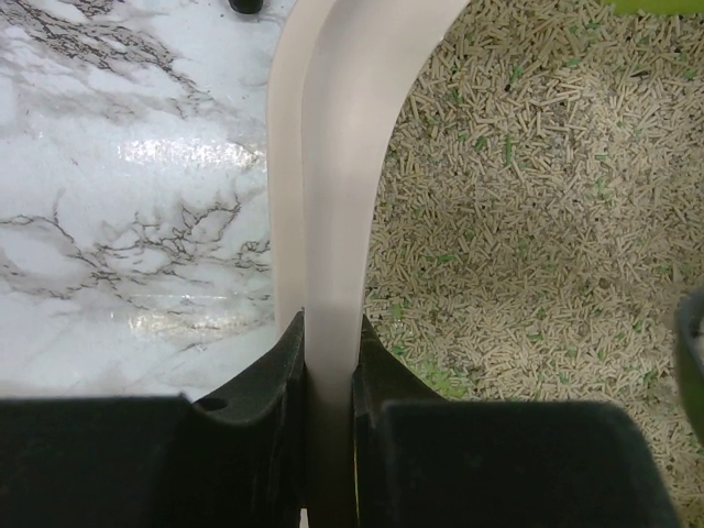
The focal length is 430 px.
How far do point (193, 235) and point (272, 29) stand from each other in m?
0.11

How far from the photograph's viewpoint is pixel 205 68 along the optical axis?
21.6 cm

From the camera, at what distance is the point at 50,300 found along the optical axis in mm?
229

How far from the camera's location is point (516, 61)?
0.20m

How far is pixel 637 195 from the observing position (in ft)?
0.76

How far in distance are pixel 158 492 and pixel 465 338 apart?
229mm

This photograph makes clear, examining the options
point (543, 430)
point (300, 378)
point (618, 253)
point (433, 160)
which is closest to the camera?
point (543, 430)

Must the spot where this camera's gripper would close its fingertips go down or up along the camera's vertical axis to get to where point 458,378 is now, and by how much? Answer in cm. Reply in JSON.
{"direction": "down", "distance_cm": 4.6}

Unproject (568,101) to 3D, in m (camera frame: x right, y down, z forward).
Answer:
(0.106, -0.084, 0.213)

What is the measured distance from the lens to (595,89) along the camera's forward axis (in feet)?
0.70

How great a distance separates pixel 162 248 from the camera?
0.752ft

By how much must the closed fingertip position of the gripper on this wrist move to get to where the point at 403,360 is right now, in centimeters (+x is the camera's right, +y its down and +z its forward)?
(3.4, 3.4, 9.9)

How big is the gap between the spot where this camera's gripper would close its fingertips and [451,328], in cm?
11.4

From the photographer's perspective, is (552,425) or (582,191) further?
(582,191)

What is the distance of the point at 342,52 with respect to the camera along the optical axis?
8.6 centimetres

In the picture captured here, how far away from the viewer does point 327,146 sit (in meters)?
0.09

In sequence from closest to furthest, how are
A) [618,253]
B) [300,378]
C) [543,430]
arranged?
[543,430]
[300,378]
[618,253]

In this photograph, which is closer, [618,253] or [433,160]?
[433,160]

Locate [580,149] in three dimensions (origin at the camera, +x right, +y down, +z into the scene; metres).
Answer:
(0.116, -0.062, 0.221)

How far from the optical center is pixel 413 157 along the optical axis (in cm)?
21.3

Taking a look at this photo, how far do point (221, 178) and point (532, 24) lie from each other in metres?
0.17

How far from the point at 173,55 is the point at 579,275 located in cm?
24.5

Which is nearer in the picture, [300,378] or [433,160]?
[300,378]

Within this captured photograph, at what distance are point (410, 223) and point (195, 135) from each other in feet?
0.40

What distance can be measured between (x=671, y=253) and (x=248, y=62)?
25.2 cm

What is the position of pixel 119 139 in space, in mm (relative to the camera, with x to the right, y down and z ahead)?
(-121, -67, 219)

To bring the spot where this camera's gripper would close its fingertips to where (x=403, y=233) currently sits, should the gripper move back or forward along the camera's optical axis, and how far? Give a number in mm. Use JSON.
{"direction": "forward", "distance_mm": 77}
